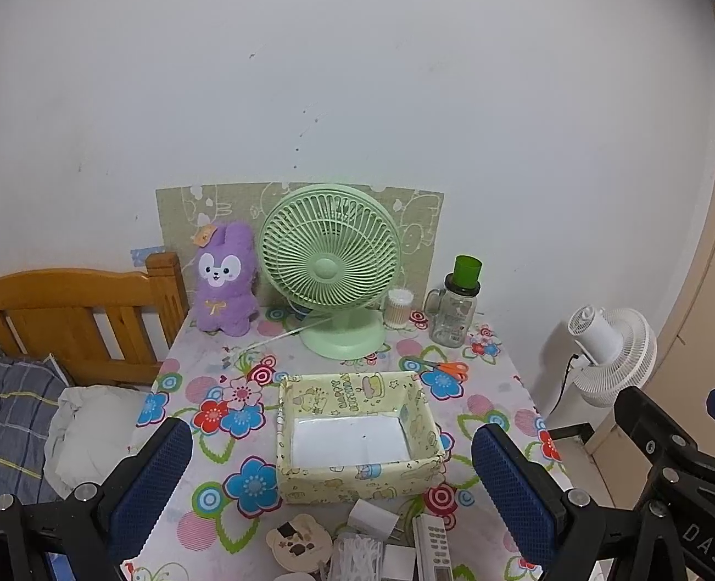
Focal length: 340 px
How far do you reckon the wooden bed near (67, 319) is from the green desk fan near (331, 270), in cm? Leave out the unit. 77.9
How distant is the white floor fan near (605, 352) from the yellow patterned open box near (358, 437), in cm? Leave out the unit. 70.2
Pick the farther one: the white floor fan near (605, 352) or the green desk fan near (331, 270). white floor fan
